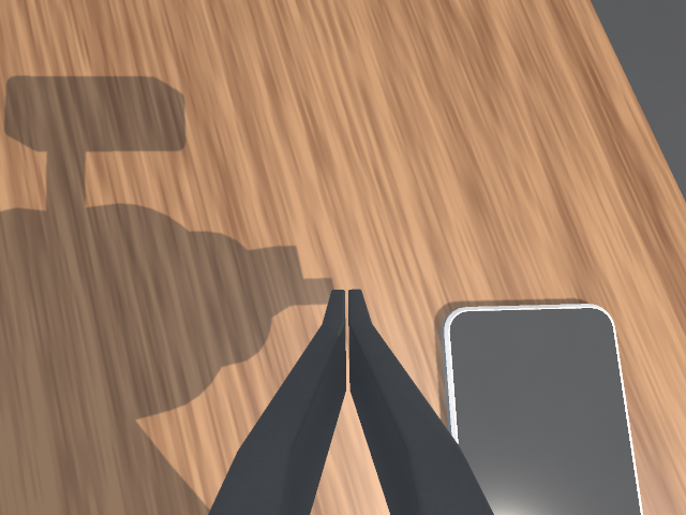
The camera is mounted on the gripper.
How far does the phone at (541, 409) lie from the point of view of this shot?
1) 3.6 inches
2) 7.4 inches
2
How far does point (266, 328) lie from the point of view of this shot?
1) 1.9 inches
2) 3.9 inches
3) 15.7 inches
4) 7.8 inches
4
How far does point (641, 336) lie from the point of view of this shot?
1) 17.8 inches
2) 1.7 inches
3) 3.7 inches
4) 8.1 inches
4
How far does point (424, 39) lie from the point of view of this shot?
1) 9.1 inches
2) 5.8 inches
1
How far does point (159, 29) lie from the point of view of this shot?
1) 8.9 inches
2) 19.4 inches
1
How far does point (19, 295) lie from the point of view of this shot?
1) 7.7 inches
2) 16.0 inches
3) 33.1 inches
1
